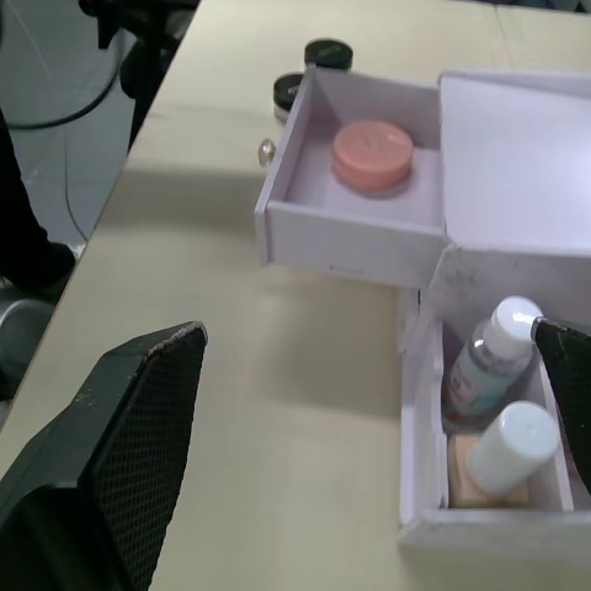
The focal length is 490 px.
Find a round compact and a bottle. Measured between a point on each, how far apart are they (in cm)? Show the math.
Round compact: pixel (373, 150), depth ~ 30.5 cm
Bottle: pixel (494, 357), depth ~ 22.1 cm
Gap across the image ~ 12.8 cm
Depth gap = 30.5 - 22.1 = 8.4 cm
Total distance = sqrt(gap across the image**2 + depth gap**2) = sqrt(12.8**2 + 8.4**2) = 15.3 cm
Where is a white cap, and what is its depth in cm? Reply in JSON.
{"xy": [521, 440], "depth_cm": 17.6}
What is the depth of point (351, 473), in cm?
26.7
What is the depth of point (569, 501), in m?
0.180
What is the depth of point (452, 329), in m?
0.270
